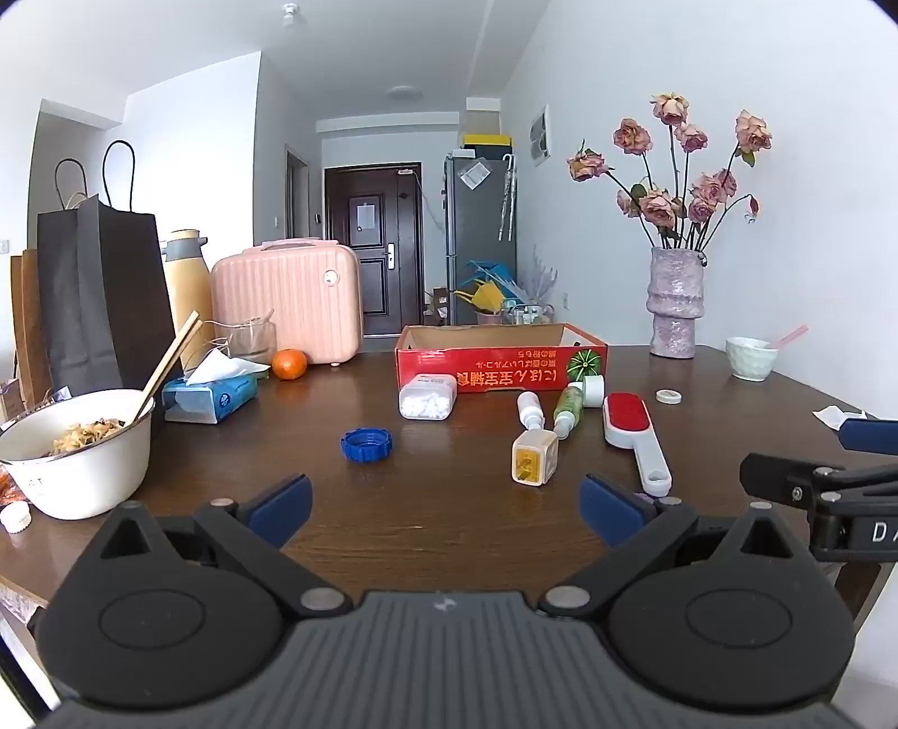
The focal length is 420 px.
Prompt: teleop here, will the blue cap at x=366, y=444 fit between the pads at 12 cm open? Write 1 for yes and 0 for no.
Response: 1

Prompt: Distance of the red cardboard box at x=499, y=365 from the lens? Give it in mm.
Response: 618 mm

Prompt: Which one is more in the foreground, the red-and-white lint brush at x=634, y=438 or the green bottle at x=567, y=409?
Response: the red-and-white lint brush

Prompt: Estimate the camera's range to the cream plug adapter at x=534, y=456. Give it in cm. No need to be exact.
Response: 36 cm

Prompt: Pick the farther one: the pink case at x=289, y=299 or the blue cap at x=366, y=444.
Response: the pink case

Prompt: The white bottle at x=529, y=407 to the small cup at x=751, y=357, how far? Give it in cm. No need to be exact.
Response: 48 cm

